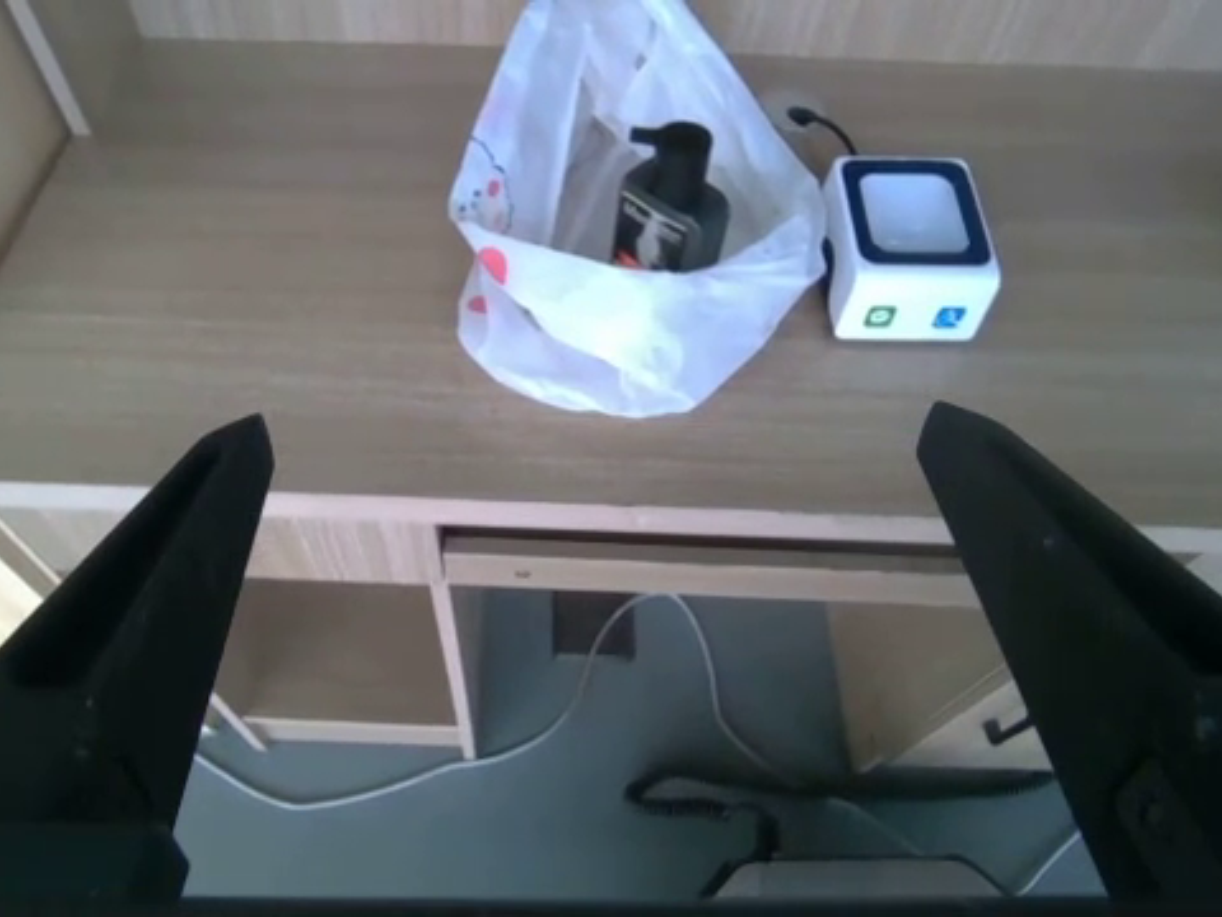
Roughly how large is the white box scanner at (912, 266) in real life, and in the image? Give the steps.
Real size ~ 12.2 cm
Endpoints: (912, 159), (912, 340)
Size in pixels = 340 - 159 = 181 px
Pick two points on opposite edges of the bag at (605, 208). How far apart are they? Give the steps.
Real size ~ 24.1 cm
Endpoints: (449, 208), (823, 208)
Size in pixels = 823 - 449 = 374 px
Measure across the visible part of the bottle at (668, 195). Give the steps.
Real size ~ 5.9 cm
Endpoints: (623, 189), (726, 204)
Size in pixels = sqrt((726 - 623)**2 + (204 - 189)**2) = 104 px
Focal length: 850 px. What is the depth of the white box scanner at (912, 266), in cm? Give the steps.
Depth = focal length * real size / size in pixels = 850 * 12.2 / 181 = 57.3 cm
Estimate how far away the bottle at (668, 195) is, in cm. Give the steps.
Depth = focal length * real size / size in pixels = 850 * 5.9 / 104 = 48.2 cm
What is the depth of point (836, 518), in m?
0.481
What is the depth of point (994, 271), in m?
0.514
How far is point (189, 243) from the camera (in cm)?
59.8
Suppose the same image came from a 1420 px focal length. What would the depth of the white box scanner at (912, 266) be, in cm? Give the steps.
Depth = focal length * real size / size in pixels = 1420 * 12.2 / 181 = 95.7 cm
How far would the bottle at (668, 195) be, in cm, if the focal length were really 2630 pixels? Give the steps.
Depth = focal length * real size / size in pixels = 2630 * 5.9 / 104 = 149.2 cm
